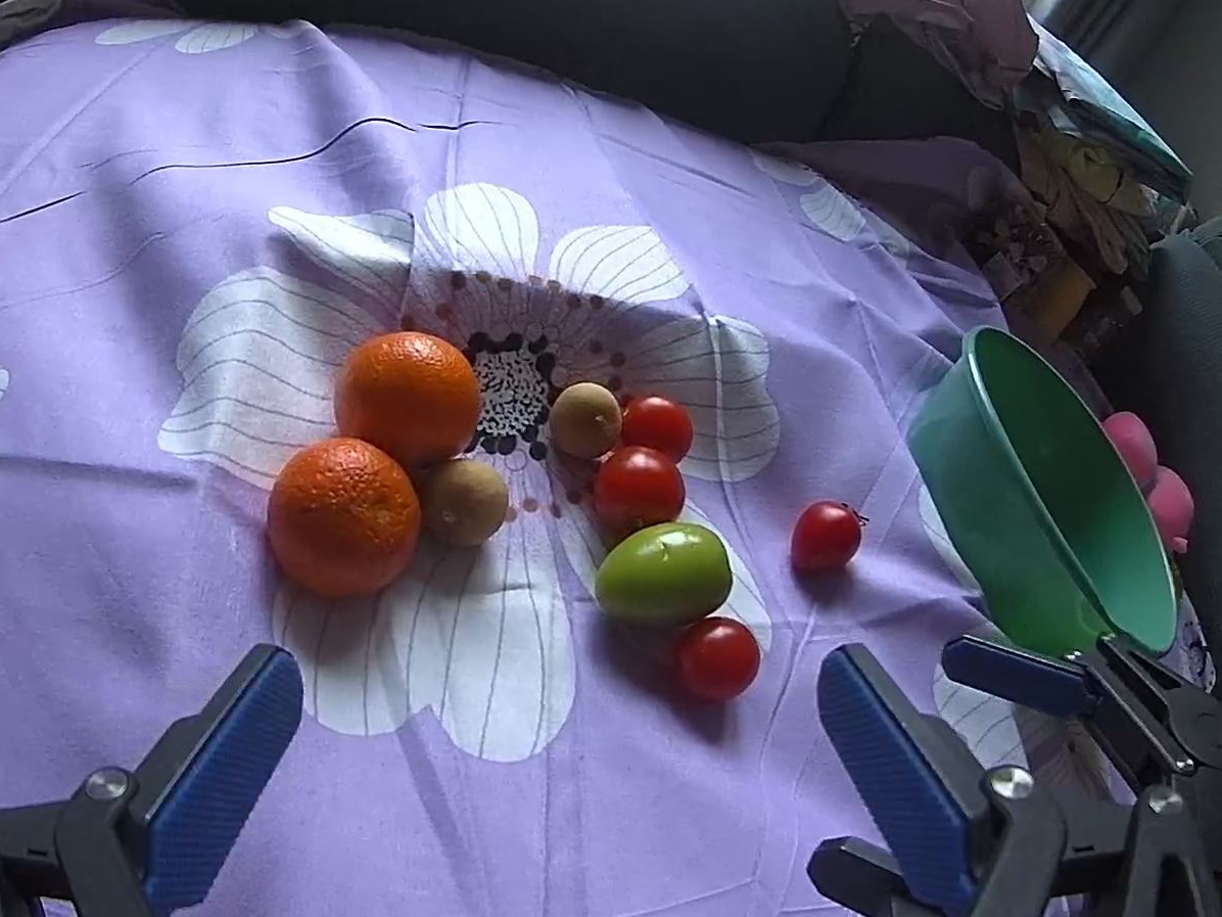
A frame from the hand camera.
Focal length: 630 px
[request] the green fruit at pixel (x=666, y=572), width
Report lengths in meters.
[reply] I'd say 0.042 meters.
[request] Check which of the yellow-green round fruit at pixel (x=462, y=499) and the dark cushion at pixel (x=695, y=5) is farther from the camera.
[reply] The dark cushion, by depth.
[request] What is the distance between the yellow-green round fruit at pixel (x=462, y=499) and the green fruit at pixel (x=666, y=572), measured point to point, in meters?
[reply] About 0.064 meters apart.
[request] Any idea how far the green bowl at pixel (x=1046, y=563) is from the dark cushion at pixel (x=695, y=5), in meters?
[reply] I'd say 0.535 meters.
